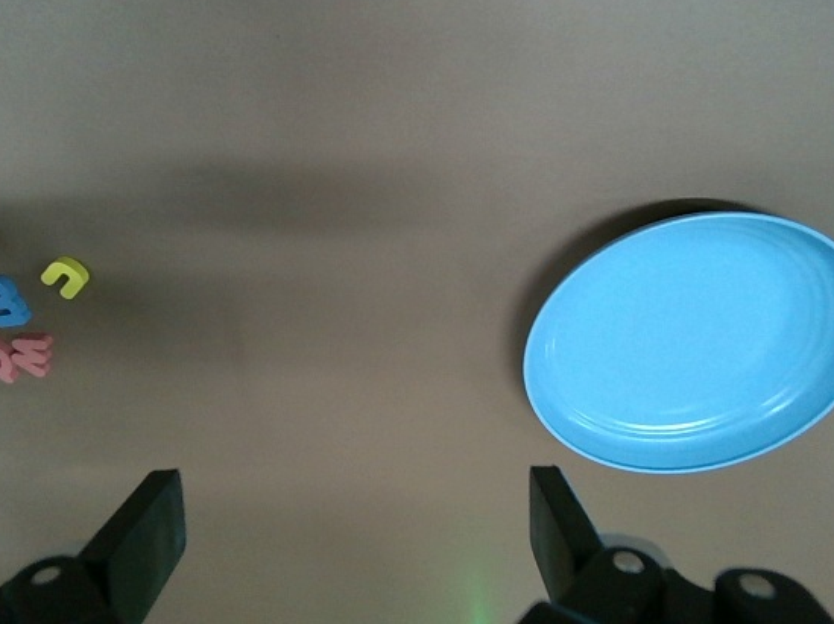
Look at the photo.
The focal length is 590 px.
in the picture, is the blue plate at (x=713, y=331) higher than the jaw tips Yes.
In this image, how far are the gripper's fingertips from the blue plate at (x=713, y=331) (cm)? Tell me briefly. The distance separating the blue plate at (x=713, y=331) from the fingertips is 28.6cm.
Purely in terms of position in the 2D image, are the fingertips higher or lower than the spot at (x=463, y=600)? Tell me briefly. The fingertips are higher in the 2D image.
